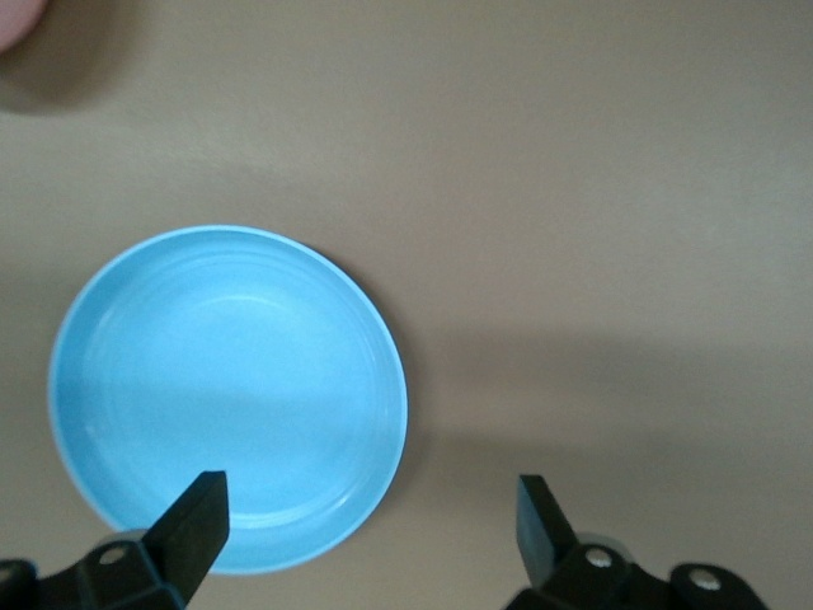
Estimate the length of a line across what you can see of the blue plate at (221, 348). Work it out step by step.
Physical size ≈ 19.8 cm
Opposite edges: (64, 323), (396, 467)
Size in pixels = √((396 − 64)² + (467 − 323)²) = 362 px
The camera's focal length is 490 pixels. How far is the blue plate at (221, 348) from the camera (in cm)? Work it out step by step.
Distance = focal length × physical size ÷ size in pixels = 490 × 19.8 ÷ 362 = 26.8 cm
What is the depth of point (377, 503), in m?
0.272
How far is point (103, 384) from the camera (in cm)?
28.3
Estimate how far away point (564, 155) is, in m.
0.272
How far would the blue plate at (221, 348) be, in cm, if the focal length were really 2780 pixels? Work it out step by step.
Distance = focal length × physical size ÷ size in pixels = 2780 × 19.8 ÷ 362 = 152.1 cm
